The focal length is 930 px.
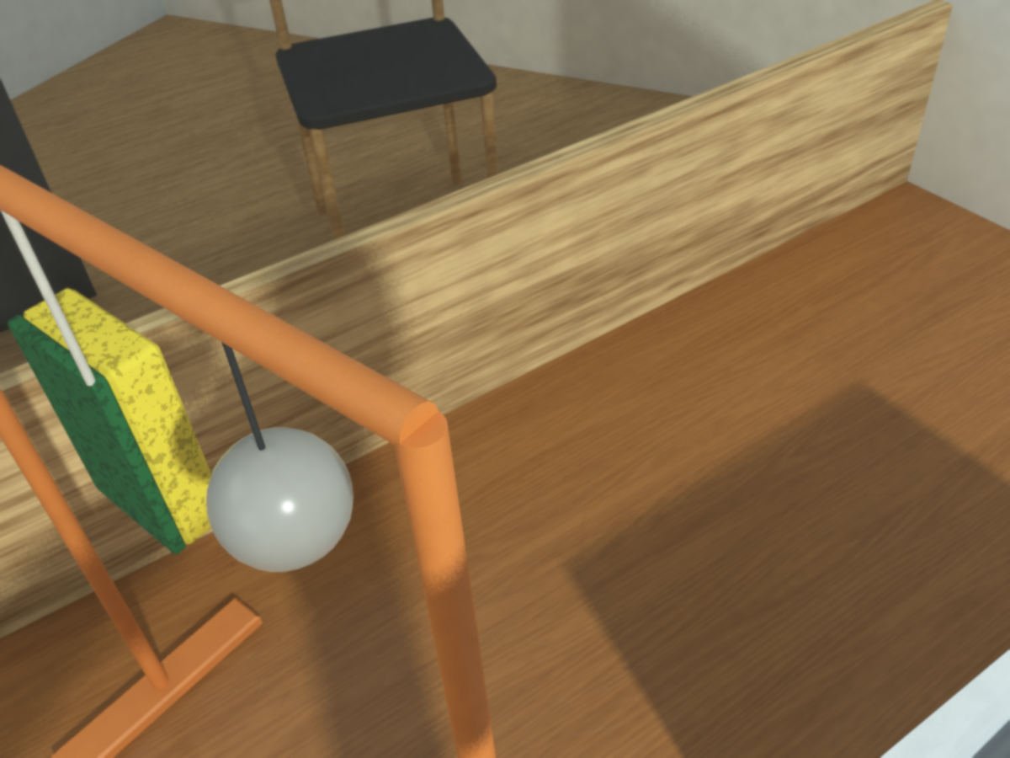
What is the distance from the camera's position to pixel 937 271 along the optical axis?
3.254 feet

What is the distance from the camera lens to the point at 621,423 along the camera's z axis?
33.63 inches

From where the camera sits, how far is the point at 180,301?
230mm

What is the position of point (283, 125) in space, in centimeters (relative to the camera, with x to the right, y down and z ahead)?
(-69.6, -79.4, 292.6)

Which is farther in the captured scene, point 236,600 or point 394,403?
point 236,600

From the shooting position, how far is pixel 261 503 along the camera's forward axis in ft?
0.85

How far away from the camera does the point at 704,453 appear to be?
820 millimetres

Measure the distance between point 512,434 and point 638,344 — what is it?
17.3cm

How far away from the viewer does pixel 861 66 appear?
3.122ft

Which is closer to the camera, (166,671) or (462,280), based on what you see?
(166,671)

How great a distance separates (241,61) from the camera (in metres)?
3.31

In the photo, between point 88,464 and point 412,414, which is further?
point 88,464

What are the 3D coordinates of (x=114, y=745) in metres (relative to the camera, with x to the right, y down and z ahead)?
(-0.269, 0.252, 0.640)

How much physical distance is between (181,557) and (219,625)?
9.2 cm

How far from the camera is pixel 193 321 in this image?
22.9cm

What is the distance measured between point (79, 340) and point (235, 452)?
5.20 inches

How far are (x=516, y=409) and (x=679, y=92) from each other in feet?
7.57
